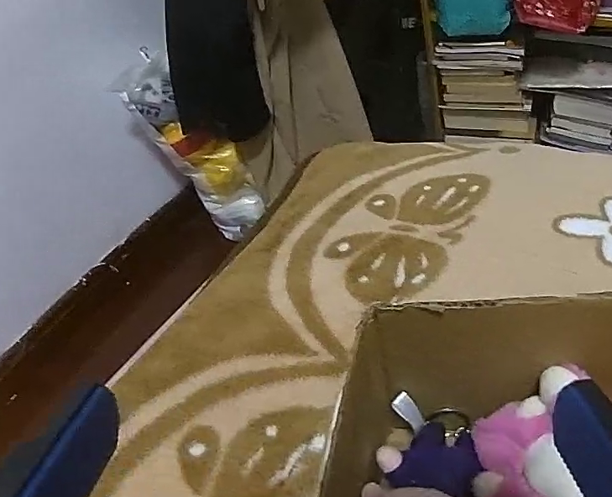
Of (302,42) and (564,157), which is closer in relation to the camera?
(564,157)

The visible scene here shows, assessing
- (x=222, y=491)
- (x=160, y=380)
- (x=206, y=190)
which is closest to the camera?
(x=222, y=491)

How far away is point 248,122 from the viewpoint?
1.089 metres

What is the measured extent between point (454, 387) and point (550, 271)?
170mm

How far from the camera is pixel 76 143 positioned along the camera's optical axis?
1.041 meters

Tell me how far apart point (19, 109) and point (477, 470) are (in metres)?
1.028

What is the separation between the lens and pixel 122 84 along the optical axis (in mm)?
1056

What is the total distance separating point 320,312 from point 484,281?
129 millimetres

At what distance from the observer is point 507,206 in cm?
44.0

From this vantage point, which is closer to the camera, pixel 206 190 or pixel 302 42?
pixel 302 42

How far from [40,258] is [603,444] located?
1.141 metres

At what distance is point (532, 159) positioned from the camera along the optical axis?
49.9 cm

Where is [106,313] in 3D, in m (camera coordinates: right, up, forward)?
(-0.481, -0.157, 1.177)

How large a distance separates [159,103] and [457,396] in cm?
97.4

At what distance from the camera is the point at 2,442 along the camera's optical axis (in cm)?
93.8

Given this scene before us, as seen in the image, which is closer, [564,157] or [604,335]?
[604,335]

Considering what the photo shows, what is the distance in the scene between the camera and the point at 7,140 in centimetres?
90.3

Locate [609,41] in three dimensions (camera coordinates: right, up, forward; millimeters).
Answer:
(643, 440, 902)

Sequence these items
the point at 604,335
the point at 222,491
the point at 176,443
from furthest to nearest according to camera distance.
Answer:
the point at 176,443 → the point at 222,491 → the point at 604,335

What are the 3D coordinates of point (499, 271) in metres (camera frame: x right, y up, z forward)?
(0.147, -0.018, 0.378)

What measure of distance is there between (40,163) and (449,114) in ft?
2.960

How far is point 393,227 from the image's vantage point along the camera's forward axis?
0.467m

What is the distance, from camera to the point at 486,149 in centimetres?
54.5
